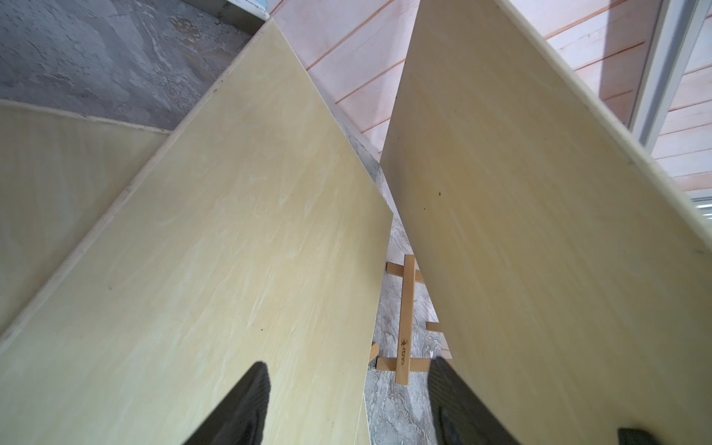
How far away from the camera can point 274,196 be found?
0.227m

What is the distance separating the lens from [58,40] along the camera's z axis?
6.65 inches

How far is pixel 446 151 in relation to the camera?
0.248m

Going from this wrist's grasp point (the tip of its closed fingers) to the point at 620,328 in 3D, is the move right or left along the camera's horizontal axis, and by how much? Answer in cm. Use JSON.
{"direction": "right", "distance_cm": 14.8}

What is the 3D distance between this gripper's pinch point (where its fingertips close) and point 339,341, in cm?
18.2

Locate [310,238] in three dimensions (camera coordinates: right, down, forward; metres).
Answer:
(-0.041, 0.010, 0.257)

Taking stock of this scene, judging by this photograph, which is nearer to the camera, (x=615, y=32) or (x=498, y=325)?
(x=498, y=325)

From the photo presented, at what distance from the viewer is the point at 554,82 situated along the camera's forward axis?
5.60 inches

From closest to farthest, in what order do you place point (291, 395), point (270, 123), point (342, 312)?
point (291, 395) < point (270, 123) < point (342, 312)

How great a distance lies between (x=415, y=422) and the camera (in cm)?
49.2

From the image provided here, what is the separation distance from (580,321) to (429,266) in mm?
172

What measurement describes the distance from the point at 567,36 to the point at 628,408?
359 mm

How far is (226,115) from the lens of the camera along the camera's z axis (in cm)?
19.8

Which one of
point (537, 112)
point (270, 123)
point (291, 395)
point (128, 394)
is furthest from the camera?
point (270, 123)

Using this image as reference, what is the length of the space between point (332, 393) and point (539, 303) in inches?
7.64

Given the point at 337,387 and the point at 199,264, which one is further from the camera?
the point at 337,387

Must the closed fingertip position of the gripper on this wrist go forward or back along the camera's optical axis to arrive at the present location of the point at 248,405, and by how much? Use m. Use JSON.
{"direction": "back", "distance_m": 0.021}

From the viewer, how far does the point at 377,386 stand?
1.324ft

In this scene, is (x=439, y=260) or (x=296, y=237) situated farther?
(x=439, y=260)

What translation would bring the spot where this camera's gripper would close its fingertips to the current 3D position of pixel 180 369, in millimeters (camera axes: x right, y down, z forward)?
(-100, 28, 52)

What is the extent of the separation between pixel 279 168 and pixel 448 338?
0.880 ft

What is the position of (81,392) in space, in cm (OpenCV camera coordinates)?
(-12.5, 7.2, 11.5)

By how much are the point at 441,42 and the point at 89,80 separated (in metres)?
0.278

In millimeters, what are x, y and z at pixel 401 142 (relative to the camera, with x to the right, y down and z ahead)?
(71, -109, 342)

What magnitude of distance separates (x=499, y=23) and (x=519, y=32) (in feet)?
0.057

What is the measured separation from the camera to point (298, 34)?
0.321 m

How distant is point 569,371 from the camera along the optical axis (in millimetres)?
167
